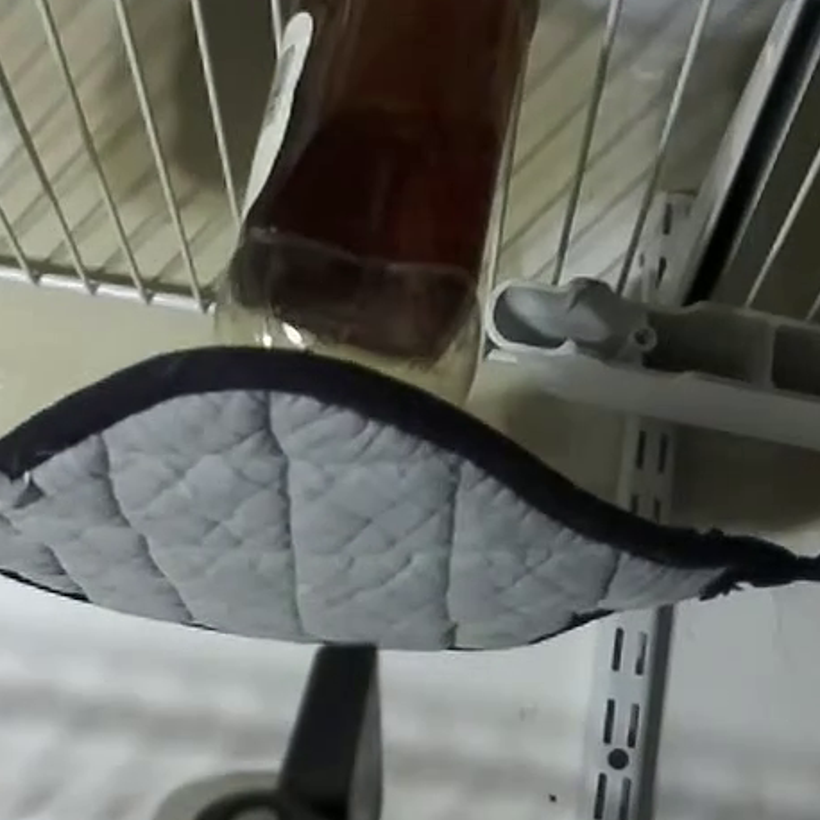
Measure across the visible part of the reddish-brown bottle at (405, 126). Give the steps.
Actual size ≈ 6.3 cm
Edge pixels: (272, 96), (505, 149)
Apparent size = √((505 - 272)² + (149 - 96)²) = 239 px
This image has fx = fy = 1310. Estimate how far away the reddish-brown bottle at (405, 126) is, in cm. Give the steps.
Distance = focal length · actual size / apparent size = 1310 · 6.3 / 239 = 34.5 cm
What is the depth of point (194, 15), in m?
0.423
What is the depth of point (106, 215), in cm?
55.8
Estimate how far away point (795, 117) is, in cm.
42.3
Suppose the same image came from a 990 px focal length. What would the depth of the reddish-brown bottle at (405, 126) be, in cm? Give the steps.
Distance = focal length · actual size / apparent size = 990 · 6.3 / 239 = 26.1 cm
